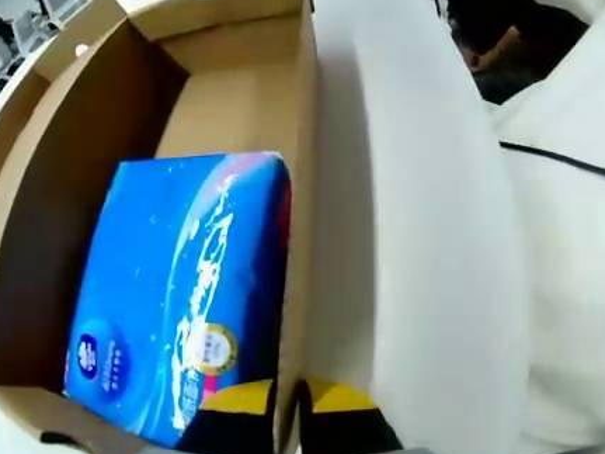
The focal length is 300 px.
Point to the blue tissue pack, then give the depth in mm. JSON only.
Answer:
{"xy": [184, 290], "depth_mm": 107}

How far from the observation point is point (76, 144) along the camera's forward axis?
0.484 ft

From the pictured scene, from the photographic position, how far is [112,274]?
11.4 centimetres

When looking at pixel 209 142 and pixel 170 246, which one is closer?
pixel 170 246

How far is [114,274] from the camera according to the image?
0.113 metres

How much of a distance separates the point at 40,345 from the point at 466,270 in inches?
10.13

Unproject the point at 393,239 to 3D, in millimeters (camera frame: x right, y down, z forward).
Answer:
(54, 7, 169)

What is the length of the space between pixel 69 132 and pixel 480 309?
27.7cm

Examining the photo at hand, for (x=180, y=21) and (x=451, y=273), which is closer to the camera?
(x=451, y=273)

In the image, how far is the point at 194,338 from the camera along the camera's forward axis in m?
0.099

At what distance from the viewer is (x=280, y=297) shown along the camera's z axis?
0.125 m

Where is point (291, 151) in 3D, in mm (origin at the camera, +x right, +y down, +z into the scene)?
(-7, -51, 195)

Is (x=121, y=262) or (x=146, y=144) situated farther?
(x=146, y=144)

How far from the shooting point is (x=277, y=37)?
0.214 meters

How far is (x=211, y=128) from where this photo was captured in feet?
0.702

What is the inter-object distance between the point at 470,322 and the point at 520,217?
0.277ft

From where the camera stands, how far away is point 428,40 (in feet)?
0.812

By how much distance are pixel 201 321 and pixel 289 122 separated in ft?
0.508
